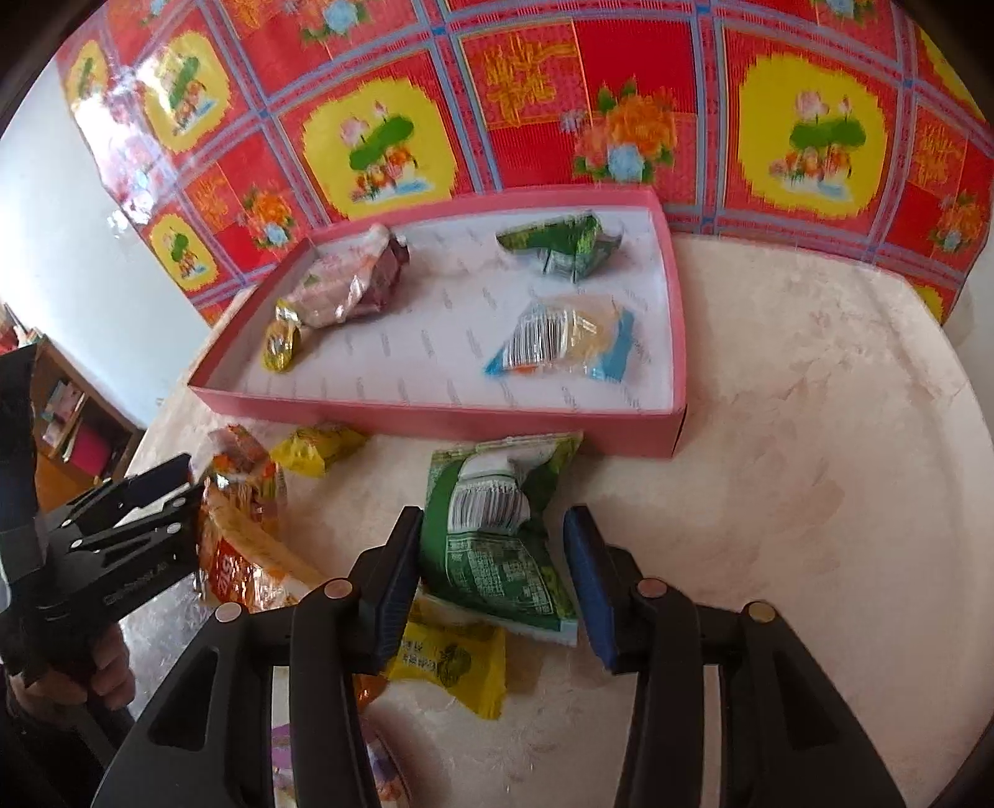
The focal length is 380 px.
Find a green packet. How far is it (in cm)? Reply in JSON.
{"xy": [484, 539], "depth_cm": 9.2}
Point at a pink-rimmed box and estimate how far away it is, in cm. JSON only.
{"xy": [402, 371], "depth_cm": 18.5}
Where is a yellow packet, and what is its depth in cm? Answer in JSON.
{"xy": [309, 450], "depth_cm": 13.9}
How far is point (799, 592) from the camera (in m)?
0.088
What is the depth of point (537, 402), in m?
0.156
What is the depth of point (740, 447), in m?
0.125
